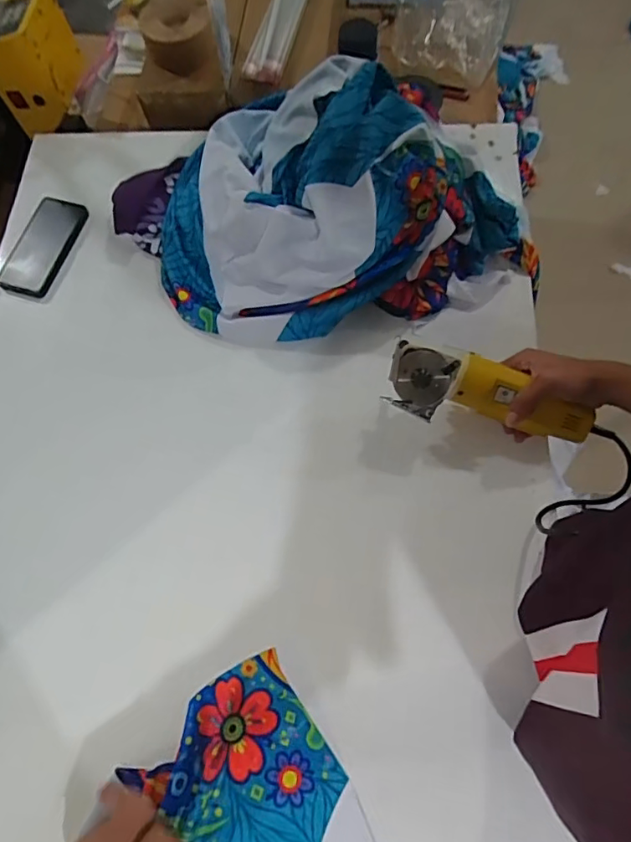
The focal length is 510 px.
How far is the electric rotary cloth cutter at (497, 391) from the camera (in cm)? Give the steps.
Edge pixels: (389, 375), (595, 415)
Actual size parallel to the image plane ≈ 25.1 cm
Size in the image = √((595 - 389)² + (415 - 375)²) = 210 px
Distance from the camera = focal length · actual size / size in the image = 510 · 25.1 / 210 = 61.0 cm
